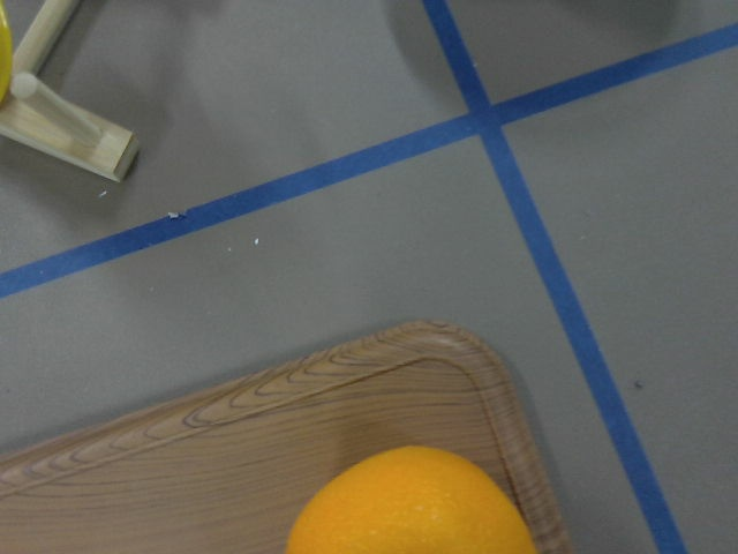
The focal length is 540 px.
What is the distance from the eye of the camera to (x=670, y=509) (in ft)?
0.660

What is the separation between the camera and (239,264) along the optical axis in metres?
0.216

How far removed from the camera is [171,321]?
0.212 m

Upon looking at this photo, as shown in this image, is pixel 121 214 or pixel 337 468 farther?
pixel 121 214

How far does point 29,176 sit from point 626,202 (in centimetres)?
24.8

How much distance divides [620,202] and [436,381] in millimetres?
109

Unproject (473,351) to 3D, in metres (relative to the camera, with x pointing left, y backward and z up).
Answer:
(-0.039, -0.201, -0.027)

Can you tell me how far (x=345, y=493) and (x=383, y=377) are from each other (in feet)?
0.169

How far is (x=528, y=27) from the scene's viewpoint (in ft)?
0.775

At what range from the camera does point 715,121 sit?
0.229 m

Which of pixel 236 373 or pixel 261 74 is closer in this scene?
pixel 236 373

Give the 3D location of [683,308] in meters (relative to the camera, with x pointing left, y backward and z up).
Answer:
(-0.126, -0.214, -0.012)

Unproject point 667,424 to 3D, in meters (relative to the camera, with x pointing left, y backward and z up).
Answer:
(-0.115, -0.206, -0.056)

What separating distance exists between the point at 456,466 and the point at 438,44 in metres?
0.176

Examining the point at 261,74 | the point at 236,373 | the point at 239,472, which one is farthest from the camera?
the point at 261,74

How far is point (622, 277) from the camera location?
0.216 meters

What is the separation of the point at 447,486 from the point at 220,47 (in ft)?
0.650

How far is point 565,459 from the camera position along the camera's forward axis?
20.4cm

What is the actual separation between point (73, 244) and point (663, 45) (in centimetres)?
26.5

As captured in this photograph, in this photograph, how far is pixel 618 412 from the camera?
8.14 inches

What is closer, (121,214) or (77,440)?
(77,440)

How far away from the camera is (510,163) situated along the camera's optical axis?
0.224m

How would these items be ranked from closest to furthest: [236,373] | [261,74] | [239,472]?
[239,472] → [236,373] → [261,74]
